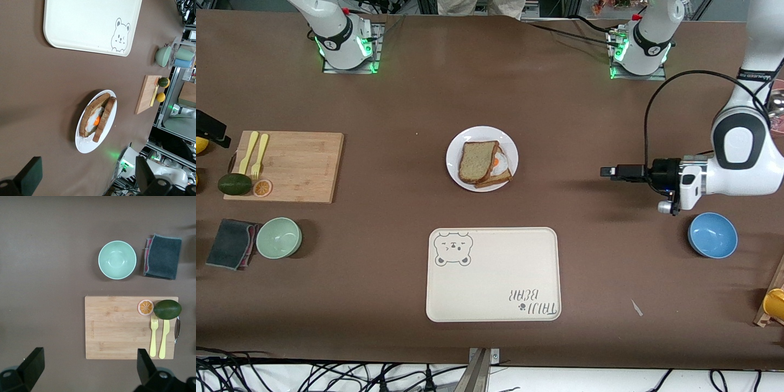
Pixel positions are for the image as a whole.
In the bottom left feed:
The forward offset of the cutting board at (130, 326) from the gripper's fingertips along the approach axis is forty centimetres.
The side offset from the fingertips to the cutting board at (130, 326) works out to twelve centimetres right.
